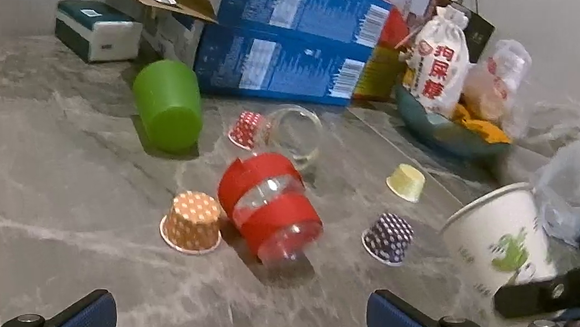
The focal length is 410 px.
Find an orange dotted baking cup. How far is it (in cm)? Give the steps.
Position in the image: (189, 227)
Opposite edges: (190, 191), (190, 253)
Span in pixels = 253 - 191 = 62 px
Real span: about 4.7 cm
Depth = focal length * real span / span in pixels = 410 * 4.7 / 62 = 31.1 cm
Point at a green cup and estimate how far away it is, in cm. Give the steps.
Position in the image: (164, 87)
Opposite edges: (138, 113), (200, 100)
Span in pixels = sqrt((200 - 138)^2 + (113 - 100)^2) = 63 px
Real span: about 6.3 cm
Depth = focal length * real span / span in pixels = 410 * 6.3 / 63 = 41.0 cm
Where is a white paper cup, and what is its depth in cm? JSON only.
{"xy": [497, 242], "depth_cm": 19.6}
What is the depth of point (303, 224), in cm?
29.3
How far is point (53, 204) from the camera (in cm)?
30.5
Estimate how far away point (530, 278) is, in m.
0.18
